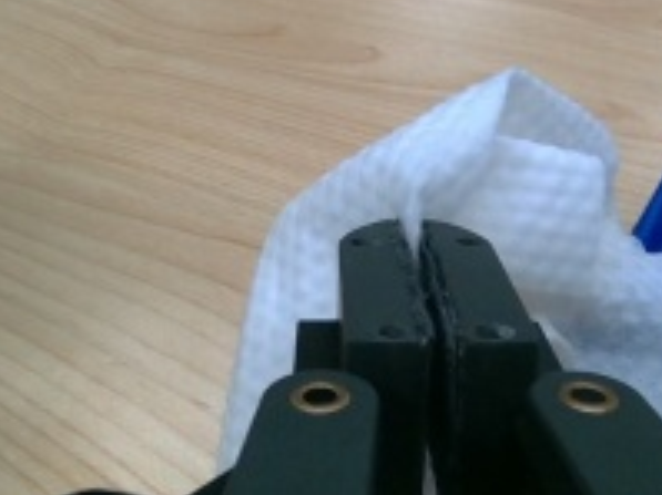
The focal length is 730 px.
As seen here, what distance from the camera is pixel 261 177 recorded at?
21.8 centimetres

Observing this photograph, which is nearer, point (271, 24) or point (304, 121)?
point (304, 121)

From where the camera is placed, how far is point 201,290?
0.622ft

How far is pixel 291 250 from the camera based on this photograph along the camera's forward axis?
0.130 meters

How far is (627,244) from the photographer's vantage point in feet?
0.434

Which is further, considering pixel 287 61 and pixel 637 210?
pixel 287 61

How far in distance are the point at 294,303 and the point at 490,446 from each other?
50 millimetres

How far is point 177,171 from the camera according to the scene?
0.734 ft

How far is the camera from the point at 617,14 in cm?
25.8

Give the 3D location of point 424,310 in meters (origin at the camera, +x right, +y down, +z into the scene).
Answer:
(0.011, 0.007, 0.084)

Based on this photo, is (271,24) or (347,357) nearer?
(347,357)

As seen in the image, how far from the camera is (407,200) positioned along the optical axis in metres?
0.115

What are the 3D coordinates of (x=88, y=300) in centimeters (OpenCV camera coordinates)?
(-6.3, 1.4, 19.2)

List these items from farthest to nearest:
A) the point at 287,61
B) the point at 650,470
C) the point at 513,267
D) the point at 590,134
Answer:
the point at 287,61
the point at 590,134
the point at 513,267
the point at 650,470

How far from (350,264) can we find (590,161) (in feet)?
0.199

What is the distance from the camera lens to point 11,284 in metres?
0.199

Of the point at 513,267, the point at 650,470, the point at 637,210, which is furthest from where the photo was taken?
the point at 637,210

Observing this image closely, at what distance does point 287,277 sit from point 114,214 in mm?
106

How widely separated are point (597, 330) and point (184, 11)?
8.95 inches

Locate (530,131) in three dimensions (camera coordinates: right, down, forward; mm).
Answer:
(39, -23, 141)

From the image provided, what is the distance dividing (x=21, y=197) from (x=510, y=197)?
0.160m

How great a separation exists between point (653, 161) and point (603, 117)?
2.3 centimetres

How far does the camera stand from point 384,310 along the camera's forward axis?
0.272 ft
